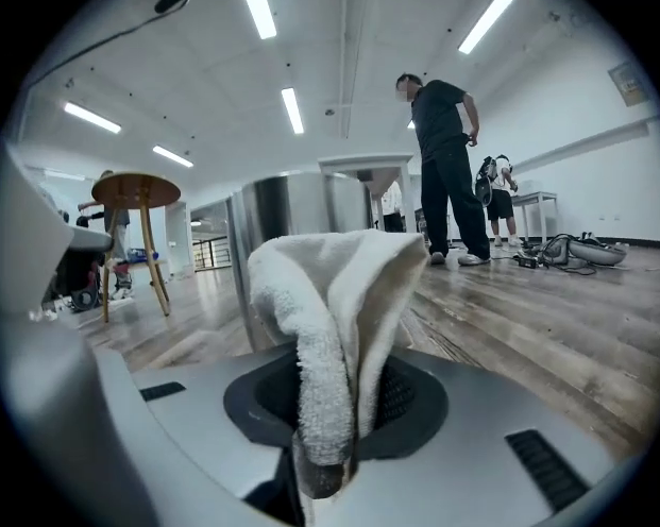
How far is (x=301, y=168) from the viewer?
4.122m

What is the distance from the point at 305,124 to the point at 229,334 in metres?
4.814

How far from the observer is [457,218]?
887mm

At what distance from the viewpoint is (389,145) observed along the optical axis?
3.911 meters

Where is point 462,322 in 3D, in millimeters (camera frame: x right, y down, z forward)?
(322, 145, 309)

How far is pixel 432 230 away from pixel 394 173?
1.845 ft

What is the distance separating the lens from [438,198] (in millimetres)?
1077

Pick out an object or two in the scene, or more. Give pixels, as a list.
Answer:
- white cloth (335, 308)

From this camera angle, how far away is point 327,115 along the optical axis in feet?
7.984

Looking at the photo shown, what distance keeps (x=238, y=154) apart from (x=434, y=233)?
548.8cm

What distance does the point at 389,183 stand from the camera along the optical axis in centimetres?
117.0

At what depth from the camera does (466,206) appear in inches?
31.83

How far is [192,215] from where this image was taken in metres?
4.677

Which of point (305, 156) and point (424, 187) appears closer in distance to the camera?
point (424, 187)

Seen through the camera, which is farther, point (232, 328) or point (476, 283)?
point (476, 283)

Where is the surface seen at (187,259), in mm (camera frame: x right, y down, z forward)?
(-4631, -111, 4269)

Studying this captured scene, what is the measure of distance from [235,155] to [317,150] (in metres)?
2.512

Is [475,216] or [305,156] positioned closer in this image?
[475,216]
